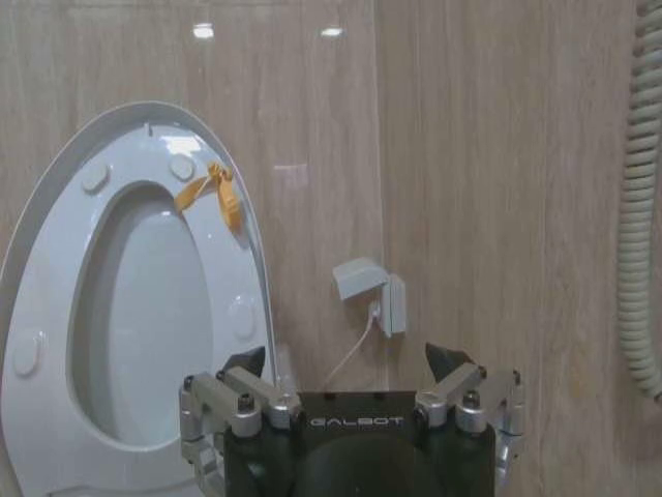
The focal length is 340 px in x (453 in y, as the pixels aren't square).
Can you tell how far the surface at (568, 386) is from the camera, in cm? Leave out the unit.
31.1
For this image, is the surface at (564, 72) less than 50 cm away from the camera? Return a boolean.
True
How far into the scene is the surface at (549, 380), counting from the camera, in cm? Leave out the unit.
33.4
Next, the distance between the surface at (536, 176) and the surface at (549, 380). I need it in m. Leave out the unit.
0.156
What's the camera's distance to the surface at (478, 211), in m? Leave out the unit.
0.437
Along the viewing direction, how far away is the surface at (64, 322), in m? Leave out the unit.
0.445
